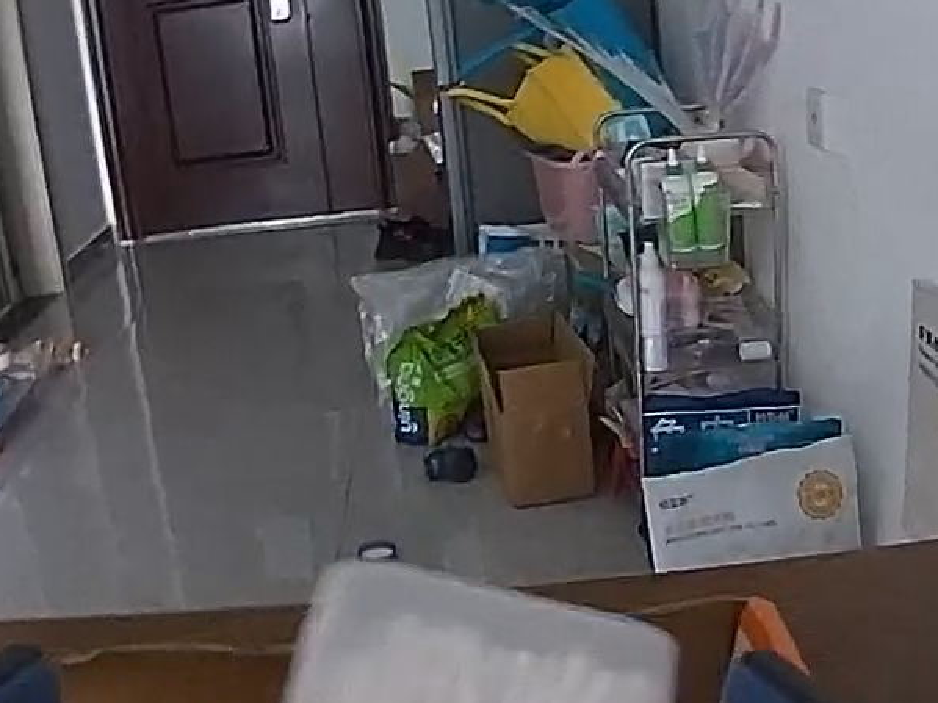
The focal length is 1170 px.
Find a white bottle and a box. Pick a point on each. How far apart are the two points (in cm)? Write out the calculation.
White bottle: at (647, 273), depth ≈ 184.8 cm
Box: at (534, 371), depth ≈ 209.3 cm
Offset in the image plane ≈ 22.0 cm
Depth offset = 209.3 - 184.8 = 24.5 cm
Total distance = √(offset in the image plane² + depth offset²) = √(22.0² + 24.5²) = 32.9 cm
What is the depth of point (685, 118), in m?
2.013
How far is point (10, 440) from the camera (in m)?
2.820
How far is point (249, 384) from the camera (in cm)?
302.3
